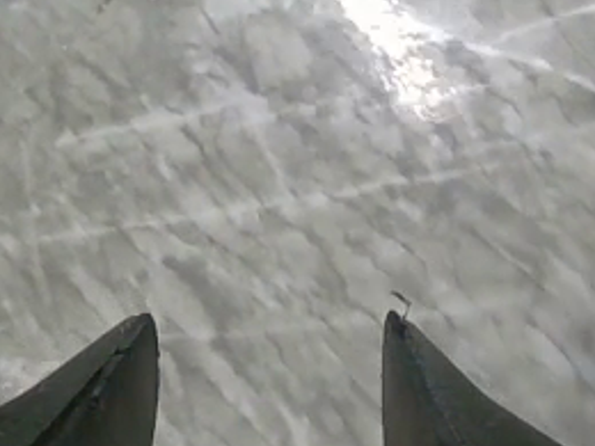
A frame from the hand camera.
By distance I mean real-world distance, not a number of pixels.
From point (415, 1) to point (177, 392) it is 13.5 cm.
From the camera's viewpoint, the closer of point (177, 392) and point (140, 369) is point (140, 369).
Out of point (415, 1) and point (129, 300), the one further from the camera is point (129, 300).
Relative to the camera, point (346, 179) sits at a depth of 23.2 cm.
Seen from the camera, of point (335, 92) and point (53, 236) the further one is point (53, 236).
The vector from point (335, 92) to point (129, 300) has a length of 9.5 cm.
